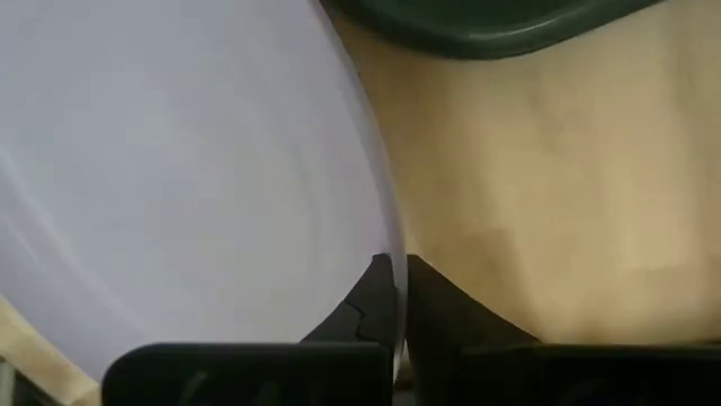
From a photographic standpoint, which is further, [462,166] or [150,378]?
[462,166]

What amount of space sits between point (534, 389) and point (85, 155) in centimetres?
21.4

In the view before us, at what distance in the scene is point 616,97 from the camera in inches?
5.61

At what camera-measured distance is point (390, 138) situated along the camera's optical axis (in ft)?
0.537

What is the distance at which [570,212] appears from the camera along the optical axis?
17.1 centimetres

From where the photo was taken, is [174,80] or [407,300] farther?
[174,80]

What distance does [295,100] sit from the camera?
0.481 ft

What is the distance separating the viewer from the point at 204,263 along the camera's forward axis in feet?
0.619

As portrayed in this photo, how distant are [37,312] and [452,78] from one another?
24.4 cm

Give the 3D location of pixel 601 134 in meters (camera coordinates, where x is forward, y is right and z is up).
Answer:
(0.151, 0.099, 0.029)

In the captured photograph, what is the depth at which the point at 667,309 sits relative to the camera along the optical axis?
0.192 meters

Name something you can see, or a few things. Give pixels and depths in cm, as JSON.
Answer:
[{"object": "lavender round plate", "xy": [169, 169], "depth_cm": 17.7}]

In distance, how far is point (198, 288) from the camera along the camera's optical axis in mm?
192

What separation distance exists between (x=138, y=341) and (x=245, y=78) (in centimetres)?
15.7

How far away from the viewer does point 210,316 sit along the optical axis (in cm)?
19.1

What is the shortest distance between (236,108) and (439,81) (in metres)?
0.087

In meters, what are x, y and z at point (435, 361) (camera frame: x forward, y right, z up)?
(0.070, 0.014, -0.030)

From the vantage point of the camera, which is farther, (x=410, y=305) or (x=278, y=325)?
(x=278, y=325)
